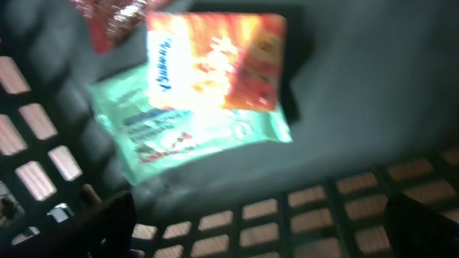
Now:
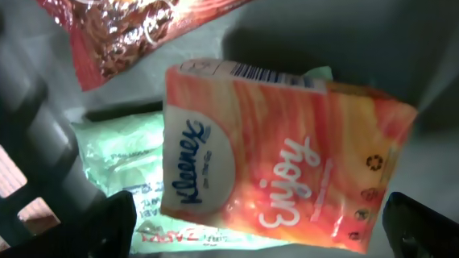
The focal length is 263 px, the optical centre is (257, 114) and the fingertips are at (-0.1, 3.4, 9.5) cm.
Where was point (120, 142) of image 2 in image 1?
[122, 85]
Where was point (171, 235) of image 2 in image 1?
[160, 151]
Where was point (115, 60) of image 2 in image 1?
[117, 28]
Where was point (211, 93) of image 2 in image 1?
[172, 20]
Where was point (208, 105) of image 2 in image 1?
[171, 26]
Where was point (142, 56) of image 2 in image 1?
[134, 24]
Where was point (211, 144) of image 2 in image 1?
[173, 47]
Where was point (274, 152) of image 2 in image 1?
[208, 46]
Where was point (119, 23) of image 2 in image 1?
[119, 3]
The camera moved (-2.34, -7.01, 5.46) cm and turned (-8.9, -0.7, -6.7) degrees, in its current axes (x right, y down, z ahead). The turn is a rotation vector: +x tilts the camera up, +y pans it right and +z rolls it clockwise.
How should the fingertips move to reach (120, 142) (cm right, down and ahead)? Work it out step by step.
In image 1: (122, 85)
Lens distortion: small
Corrected for the turn = (122, 85) rotated by (8.9, 0.7, 6.7) degrees = (128, 27)
Disparity in y = 27 - 142 = -115 px
Pixels from centre = 27 - 114 = -87 px
Depth = (focal length · move down - pixels from centre · move ahead) / disparity = (263 · (-7.01) - (-87) · 5.46) / (-115) = (-1843.63 - (-475.02)) / (-115) = -1368.61 / (-115) = 11.9 cm
Right of the camera = (x - centre x) · depth / focal length = (120 - 257) · 11.9 / 263 = -6.2 cm
Down from the camera = (y - centre y) · depth / focal length = (142 - 114) · 11.9 / 263 = 1.3 cm
From the fingertips = (right, down, depth) - fingertips = (-6.2, 1.3, 11.9) - (-0.1, 3.4, 9.5) = (-6.1, -2.1, 2.4) cm
Between the fingers? no
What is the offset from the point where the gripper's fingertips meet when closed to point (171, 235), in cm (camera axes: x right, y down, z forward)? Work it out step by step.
In image 1: (160, 151)
Lens distortion: small
Corrected for the turn = (160, 151) rotated by (8.9, 0.7, 6.7) degrees = (163, 99)
Disparity in y = 99 - 235 = -136 px
Pixels from centre = 99 - 114 = -15 px
Depth = (focal length · move down - pixels from centre · move ahead) / disparity = (263 · (-7.01) - (-15) · 5.46) / (-136) = (-1843.63 - (-81.9)) / (-136) = -1761.73 / (-136) = 13.0 cm
Right of the camera = (x - centre x) · depth / focal length = (171 - 257) · 13.0 / 263 = -4.3 cm
Down from the camera = (y - centre y) · depth / focal length = (235 - 114) · 13.0 / 263 = 6.0 cm
From the fingertips = (right, down, depth) - fingertips = (-4.3, 6.0, 13.0) - (-0.1, 3.4, 9.5) = (-4.2, 2.6, 3.5) cm
Between the fingers? no
